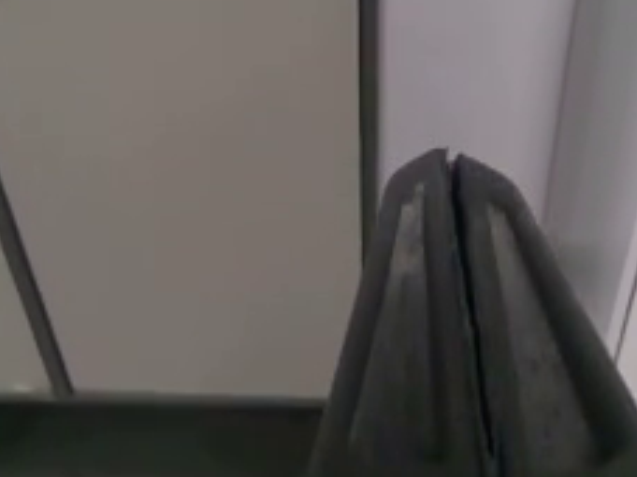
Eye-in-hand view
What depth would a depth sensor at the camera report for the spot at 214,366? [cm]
Around 68.4 centimeters
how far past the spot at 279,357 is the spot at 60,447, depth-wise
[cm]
Around 14.3 centimeters
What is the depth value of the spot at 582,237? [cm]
Around 71.9 centimeters
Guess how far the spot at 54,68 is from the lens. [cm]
Around 52.1 centimeters
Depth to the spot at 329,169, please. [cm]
Around 55.7 centimeters
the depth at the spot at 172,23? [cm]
Around 49.7 centimeters
